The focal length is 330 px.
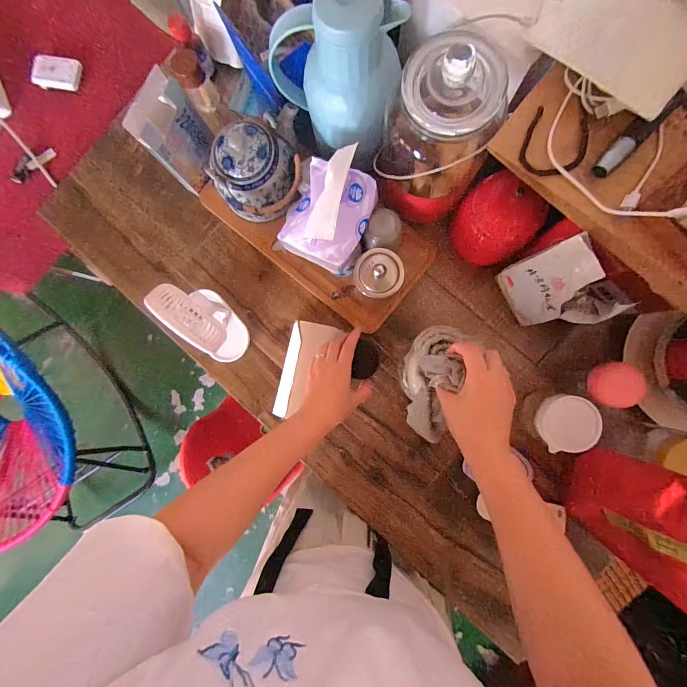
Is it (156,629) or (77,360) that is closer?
(156,629)

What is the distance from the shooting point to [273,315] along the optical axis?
611 mm

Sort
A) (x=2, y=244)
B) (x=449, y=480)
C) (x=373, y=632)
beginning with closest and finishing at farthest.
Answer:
(x=373, y=632) < (x=449, y=480) < (x=2, y=244)

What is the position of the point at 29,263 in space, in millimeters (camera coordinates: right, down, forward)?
(-1137, -291, 1192)

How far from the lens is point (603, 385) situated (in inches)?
18.79

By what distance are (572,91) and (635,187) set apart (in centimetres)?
12.5

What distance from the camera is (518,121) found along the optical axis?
368 mm

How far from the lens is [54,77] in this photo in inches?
28.62

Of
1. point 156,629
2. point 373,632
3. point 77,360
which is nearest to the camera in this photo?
point 156,629

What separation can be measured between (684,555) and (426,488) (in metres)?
0.32

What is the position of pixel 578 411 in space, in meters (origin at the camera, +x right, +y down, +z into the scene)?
(0.339, 0.099, 0.476)

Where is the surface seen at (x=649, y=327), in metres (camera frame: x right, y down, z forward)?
(0.478, -0.025, 0.514)

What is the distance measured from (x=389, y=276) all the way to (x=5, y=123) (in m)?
0.97

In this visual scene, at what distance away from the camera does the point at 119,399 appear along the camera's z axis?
142.4 centimetres

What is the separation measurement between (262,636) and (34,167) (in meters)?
1.02

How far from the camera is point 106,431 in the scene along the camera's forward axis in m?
1.38

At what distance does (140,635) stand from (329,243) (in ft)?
1.41

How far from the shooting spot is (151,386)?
4.692ft

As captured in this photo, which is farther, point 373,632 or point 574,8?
point 574,8

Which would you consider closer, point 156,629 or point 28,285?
point 156,629

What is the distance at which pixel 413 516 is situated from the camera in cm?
58.3

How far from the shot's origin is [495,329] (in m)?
0.58

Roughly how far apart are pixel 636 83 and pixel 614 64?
31 millimetres
